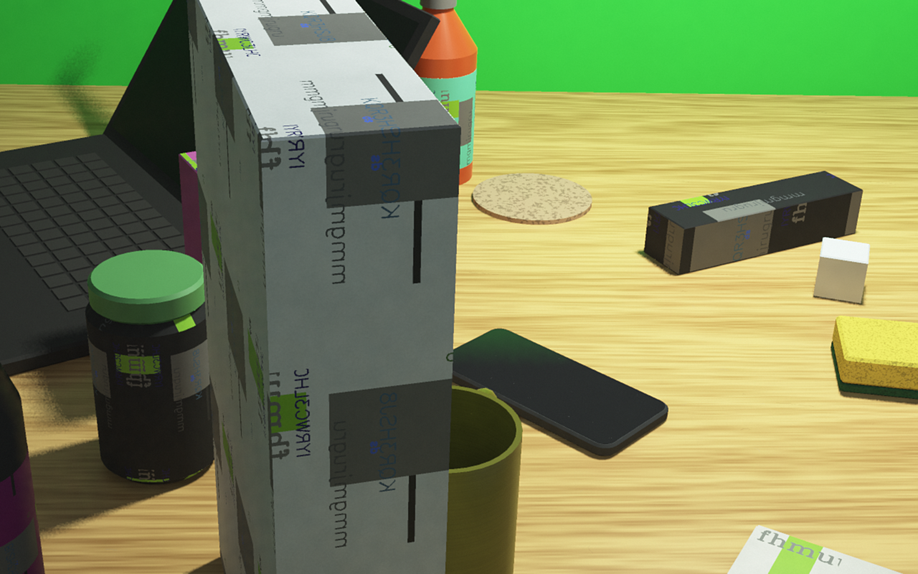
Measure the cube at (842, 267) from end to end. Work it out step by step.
True size ≈ 4.3 cm
Opposite edges: (837, 299), (847, 241)
Apparent size = sqrt((847 - 837)^2 + (299 - 241)^2) = 59 px
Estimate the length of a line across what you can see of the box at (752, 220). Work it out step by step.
True size ≈ 5.6 cm
Opposite edges: (746, 186), (760, 255)
Apparent size = sqrt((760 - 746)^2 + (255 - 186)^2) = 70 px
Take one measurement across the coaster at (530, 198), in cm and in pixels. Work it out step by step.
True size ≈ 9.8 cm
Opposite edges: (472, 194), (591, 203)
Apparent size = sqrt((591 - 472)^2 + (203 - 194)^2) = 119 px
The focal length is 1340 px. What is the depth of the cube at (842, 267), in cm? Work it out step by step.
Distance from the camera = focal length * true size / apparent size = 1340 * 4.3 / 59 = 97.7 cm
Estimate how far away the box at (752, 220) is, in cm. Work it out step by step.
Distance from the camera = focal length * true size / apparent size = 1340 * 5.6 / 70 = 107.2 cm
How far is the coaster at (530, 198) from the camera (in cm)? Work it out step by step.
Distance from the camera = focal length * true size / apparent size = 1340 * 9.8 / 119 = 110.4 cm
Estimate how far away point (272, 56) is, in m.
0.45
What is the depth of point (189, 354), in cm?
70.4
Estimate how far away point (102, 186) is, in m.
1.07
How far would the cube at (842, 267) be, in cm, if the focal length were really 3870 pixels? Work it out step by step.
Distance from the camera = focal length * true size / apparent size = 3870 * 4.3 / 59 = 282.1 cm
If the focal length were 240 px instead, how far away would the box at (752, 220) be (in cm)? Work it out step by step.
Distance from the camera = focal length * true size / apparent size = 240 * 5.6 / 70 = 19.2 cm
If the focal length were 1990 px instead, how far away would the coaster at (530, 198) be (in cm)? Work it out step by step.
Distance from the camera = focal length * true size / apparent size = 1990 * 9.8 / 119 = 163.9 cm
